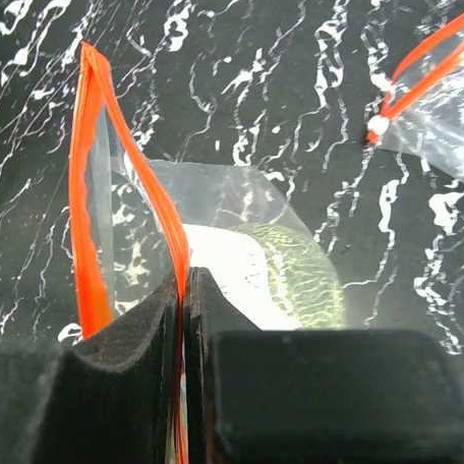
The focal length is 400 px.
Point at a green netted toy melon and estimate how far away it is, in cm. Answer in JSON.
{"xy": [302, 277], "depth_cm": 35.6}
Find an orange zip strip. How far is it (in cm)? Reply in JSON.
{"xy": [454, 58], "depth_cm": 33.6}
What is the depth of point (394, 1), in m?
0.423
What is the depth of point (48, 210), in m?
0.369
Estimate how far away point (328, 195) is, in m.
0.373
